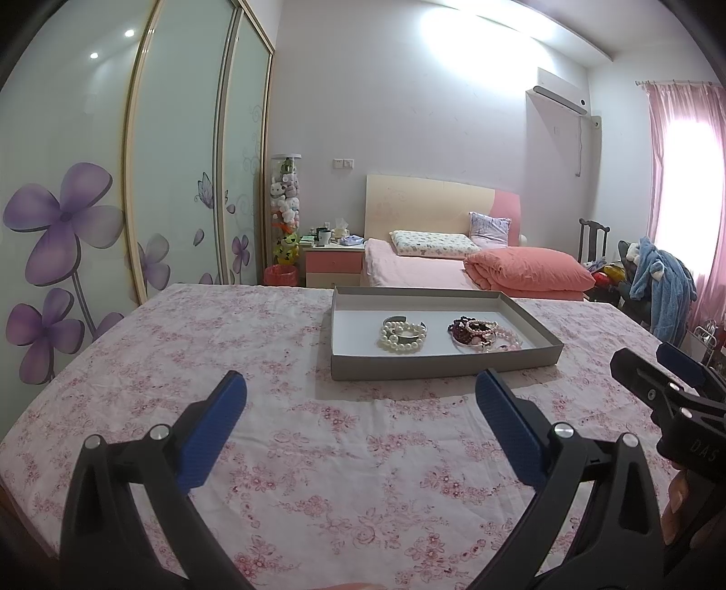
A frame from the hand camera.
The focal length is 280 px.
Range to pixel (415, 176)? ~2.23 metres
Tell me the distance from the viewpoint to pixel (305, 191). ~2.24 metres
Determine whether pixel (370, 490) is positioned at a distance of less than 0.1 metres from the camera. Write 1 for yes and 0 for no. 0
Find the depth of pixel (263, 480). ~0.18 metres
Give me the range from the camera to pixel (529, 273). ~1.24 metres
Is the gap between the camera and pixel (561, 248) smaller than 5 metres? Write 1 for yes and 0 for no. 1
